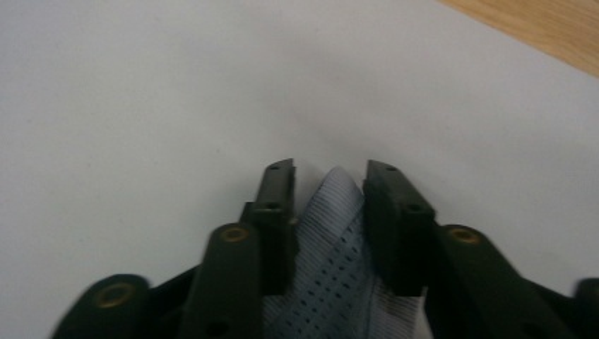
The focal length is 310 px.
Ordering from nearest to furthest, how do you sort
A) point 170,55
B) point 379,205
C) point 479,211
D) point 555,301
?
point 555,301
point 379,205
point 479,211
point 170,55

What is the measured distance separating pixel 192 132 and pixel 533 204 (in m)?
0.136

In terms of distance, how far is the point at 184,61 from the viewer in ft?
0.447

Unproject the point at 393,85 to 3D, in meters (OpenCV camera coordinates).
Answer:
(0.041, -0.036, 0.132)

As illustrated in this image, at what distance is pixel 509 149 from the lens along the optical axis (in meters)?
0.123

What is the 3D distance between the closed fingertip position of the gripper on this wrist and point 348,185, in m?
0.017

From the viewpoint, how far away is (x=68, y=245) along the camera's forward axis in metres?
0.113

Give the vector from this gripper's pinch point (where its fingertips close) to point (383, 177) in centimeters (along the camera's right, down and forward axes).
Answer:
(1.5, -0.4, -2.5)

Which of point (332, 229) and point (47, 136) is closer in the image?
point (332, 229)

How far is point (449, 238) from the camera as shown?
0.067m

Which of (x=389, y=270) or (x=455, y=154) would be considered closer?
(x=389, y=270)

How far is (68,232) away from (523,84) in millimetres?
194

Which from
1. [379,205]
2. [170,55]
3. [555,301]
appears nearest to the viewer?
[555,301]

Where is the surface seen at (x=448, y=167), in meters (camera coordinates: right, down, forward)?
(0.059, -0.001, 0.120)

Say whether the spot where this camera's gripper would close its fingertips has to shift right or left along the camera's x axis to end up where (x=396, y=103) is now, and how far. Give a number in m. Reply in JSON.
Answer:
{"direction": "right", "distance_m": 0.032}

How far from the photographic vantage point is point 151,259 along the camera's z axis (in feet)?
0.364

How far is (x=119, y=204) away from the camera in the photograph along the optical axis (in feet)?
0.385

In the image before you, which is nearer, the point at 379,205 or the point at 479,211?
the point at 379,205

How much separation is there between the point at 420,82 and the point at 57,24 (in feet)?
0.553

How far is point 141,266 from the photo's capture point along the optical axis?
0.362ft

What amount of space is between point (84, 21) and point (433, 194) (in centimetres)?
17.4

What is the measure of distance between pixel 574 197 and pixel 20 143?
0.725 feet

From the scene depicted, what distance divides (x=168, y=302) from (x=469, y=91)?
0.135 metres

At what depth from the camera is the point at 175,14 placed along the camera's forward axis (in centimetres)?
14.4

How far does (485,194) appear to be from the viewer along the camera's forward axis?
117 mm

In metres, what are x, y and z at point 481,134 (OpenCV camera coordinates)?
(0.074, -0.014, 0.125)

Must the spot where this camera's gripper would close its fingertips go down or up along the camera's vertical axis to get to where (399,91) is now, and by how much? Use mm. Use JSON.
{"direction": "up", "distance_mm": 40}
